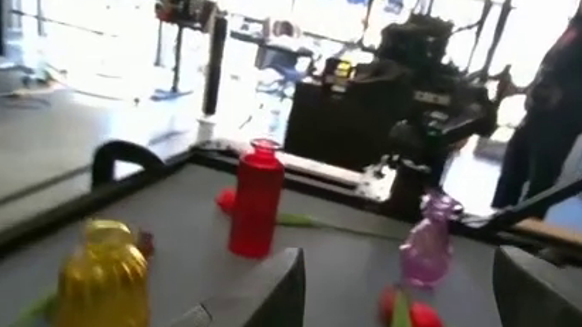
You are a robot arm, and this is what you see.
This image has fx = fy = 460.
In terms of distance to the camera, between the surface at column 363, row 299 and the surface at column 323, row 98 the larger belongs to the surface at column 323, row 98.
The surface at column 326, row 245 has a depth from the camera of 0.596 meters.
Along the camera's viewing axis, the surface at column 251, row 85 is 4.481 meters out.
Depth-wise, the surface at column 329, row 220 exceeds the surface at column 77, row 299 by 0.362 meters.
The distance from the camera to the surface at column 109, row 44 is 4.646 meters.
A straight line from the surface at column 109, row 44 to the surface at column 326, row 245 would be 4.565 meters long.
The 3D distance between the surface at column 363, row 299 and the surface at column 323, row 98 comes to 1.471 meters.
